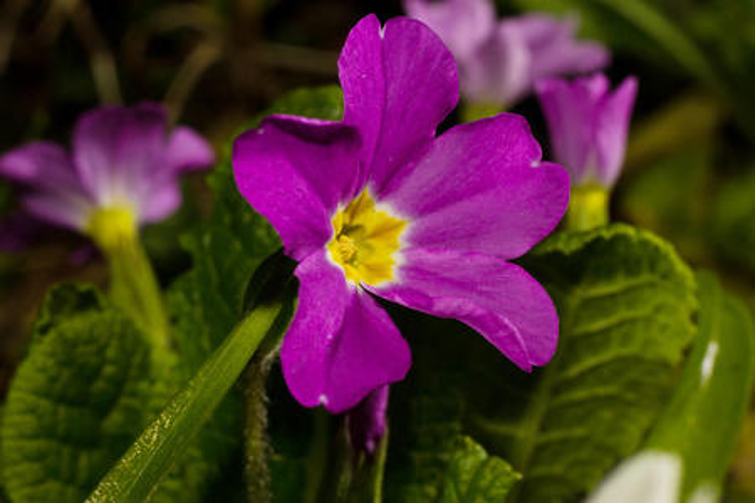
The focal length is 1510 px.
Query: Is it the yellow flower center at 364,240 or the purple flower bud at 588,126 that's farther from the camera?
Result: The purple flower bud.
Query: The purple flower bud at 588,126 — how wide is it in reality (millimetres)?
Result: About 11 mm.
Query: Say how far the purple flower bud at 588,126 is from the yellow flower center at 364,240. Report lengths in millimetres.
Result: About 39 mm.
